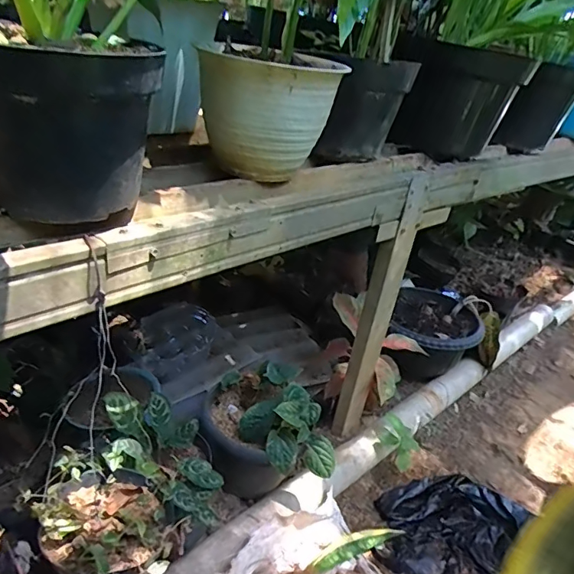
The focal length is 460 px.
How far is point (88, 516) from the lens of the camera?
24.27 inches

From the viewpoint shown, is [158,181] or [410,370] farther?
[410,370]

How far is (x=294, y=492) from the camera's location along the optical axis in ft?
3.241

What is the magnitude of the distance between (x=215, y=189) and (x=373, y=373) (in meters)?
0.659

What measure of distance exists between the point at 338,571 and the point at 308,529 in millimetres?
99

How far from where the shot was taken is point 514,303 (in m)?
1.871

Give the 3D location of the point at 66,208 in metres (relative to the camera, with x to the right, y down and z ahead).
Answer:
(-0.240, -0.085, 0.497)

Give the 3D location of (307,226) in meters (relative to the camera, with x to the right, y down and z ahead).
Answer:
(0.029, -0.089, 0.715)

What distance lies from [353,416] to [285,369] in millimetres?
265

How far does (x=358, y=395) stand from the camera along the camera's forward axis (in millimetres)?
1115

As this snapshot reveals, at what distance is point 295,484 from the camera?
1.008 m

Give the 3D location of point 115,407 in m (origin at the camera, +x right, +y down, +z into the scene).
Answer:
(-0.296, 0.207, 0.766)

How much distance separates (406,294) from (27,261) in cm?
143.2

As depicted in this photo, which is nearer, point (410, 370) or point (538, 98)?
point (538, 98)

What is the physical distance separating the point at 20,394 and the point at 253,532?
26.53 inches

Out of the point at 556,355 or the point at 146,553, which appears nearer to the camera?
the point at 146,553

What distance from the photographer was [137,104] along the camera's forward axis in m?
0.470

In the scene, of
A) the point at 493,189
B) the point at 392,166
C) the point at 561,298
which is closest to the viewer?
the point at 392,166

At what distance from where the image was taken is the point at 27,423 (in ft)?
3.679

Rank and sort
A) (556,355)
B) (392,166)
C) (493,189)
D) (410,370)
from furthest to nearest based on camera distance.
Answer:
(556,355)
(410,370)
(493,189)
(392,166)

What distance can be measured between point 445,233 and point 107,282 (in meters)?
1.918

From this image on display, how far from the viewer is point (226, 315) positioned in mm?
1505

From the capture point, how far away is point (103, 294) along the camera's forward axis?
492 mm
